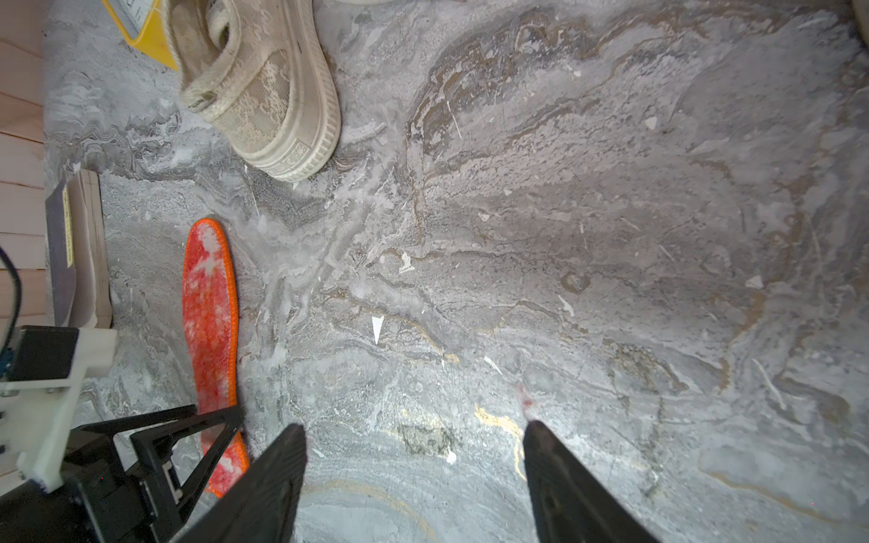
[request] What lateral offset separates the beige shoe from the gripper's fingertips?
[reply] About 96 mm left.
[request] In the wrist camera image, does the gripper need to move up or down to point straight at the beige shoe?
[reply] It has to go up to point at the beige shoe.
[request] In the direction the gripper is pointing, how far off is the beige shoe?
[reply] That'd be 150 mm.
